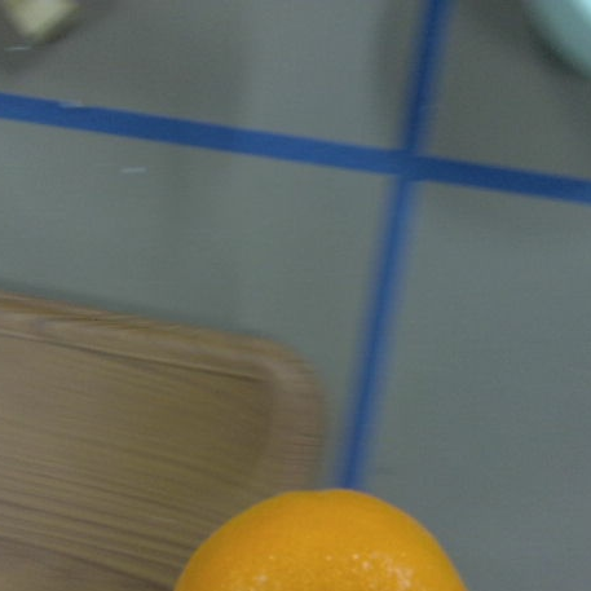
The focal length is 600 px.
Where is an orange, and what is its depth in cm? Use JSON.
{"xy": [338, 555], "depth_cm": 12.3}
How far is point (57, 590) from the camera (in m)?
0.24
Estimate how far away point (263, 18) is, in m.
0.25
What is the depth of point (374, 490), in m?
0.26
